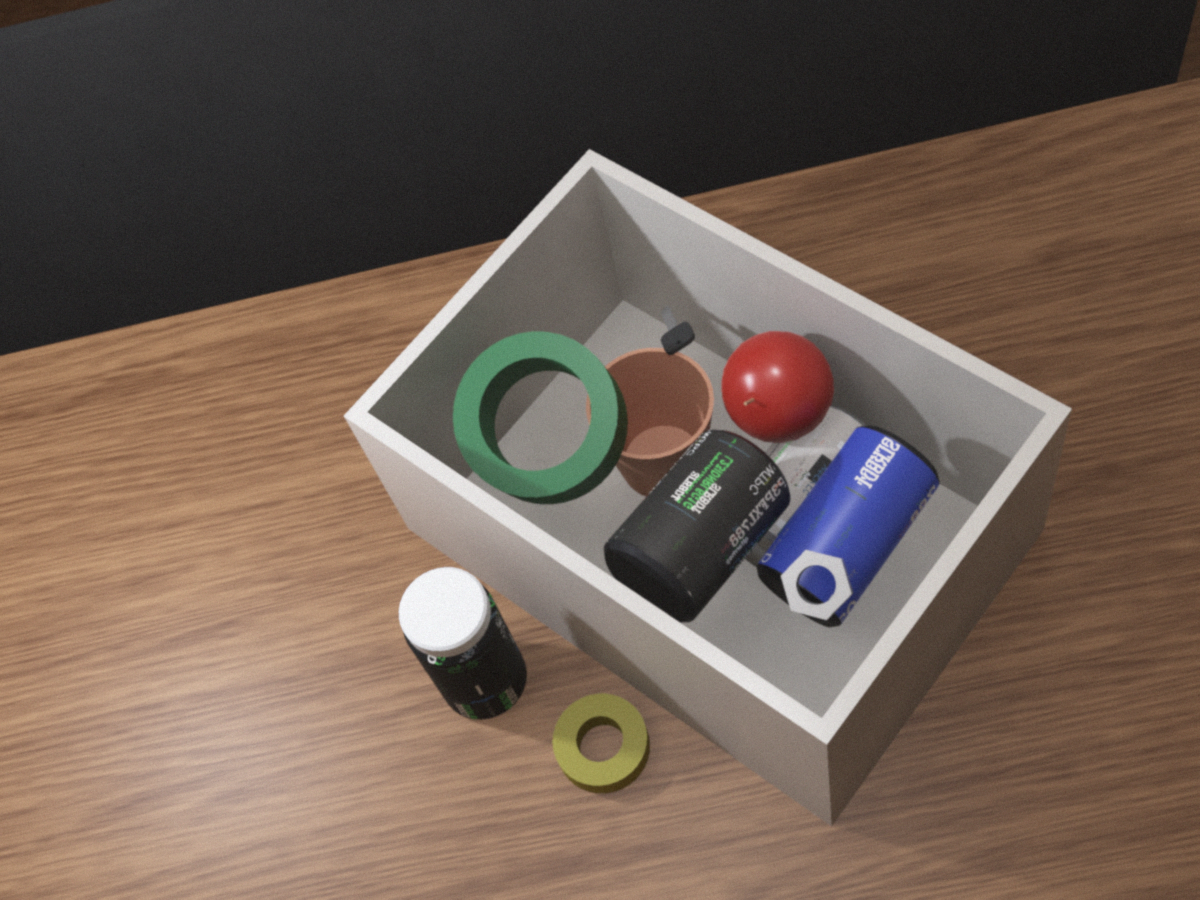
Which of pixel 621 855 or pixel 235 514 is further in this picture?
pixel 235 514

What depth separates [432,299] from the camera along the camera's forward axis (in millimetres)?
1277

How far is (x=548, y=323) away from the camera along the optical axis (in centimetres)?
116.8

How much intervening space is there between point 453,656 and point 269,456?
12.18 inches

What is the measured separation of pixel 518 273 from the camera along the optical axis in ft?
3.60

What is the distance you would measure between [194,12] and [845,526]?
0.70 m

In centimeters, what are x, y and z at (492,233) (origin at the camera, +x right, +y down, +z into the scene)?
(-10.9, -22.0, 160.5)

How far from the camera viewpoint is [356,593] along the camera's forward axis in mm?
1159

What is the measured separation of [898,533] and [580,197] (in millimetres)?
325

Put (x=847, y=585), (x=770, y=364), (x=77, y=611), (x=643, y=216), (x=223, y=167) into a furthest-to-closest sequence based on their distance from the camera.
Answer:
(x=223, y=167) > (x=77, y=611) > (x=643, y=216) > (x=770, y=364) > (x=847, y=585)

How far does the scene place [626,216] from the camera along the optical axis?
1.13 m

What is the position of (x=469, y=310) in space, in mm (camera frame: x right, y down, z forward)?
(-89, -95, 1069)

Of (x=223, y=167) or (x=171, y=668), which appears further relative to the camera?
(x=223, y=167)

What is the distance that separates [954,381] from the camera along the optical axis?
3.290 feet

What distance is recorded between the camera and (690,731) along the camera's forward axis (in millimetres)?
1072

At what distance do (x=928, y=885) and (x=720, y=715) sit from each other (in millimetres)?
173

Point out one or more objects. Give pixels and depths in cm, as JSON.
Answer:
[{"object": "can", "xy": [853, 517], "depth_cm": 100.0}]

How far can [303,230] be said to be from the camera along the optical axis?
61.02 inches
